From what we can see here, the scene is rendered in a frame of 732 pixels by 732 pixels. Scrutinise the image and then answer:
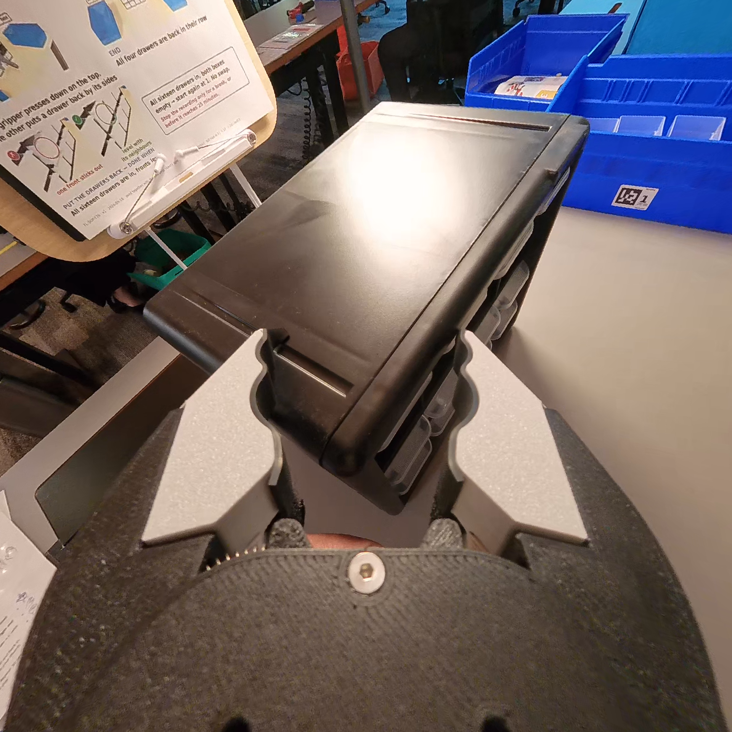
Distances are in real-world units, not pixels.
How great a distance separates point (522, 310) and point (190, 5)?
488mm

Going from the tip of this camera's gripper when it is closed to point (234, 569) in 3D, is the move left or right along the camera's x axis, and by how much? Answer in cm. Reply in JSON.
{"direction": "left", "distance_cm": 2.2}

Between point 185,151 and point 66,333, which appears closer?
point 185,151

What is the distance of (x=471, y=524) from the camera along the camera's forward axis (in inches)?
2.73

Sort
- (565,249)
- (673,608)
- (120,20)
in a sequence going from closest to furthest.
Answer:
(673,608) → (120,20) → (565,249)

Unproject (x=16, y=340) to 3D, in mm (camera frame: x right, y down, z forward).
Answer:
(-1584, -115, 1392)

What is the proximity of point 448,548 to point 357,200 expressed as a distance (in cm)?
19.3

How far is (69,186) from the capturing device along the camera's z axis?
30.4cm

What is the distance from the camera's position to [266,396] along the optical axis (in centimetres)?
10.3

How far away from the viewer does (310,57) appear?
164.6cm

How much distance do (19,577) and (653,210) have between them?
0.86 meters

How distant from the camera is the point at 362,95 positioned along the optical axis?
2.411 feet

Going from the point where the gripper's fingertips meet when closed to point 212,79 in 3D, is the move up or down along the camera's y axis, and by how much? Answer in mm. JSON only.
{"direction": "up", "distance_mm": 312}

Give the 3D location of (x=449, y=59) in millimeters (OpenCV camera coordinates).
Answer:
(510, -1869, 1871)

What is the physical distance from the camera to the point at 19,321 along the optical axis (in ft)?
6.58

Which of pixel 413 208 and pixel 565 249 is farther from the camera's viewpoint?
pixel 565 249

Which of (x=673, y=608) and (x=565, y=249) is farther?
(x=565, y=249)

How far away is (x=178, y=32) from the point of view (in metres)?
0.32

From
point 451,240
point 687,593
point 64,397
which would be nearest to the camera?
point 451,240

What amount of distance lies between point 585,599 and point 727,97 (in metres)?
0.71

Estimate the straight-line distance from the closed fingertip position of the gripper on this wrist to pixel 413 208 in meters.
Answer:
0.08

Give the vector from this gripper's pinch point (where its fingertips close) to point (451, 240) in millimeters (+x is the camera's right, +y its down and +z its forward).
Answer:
(44, -49, 8)

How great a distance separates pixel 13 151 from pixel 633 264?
663mm

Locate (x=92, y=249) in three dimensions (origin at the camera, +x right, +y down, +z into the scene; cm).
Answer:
(-29.9, -12.8, 33.5)

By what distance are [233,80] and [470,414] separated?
19.23 inches

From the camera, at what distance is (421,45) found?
1852 mm

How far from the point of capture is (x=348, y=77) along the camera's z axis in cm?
272.7
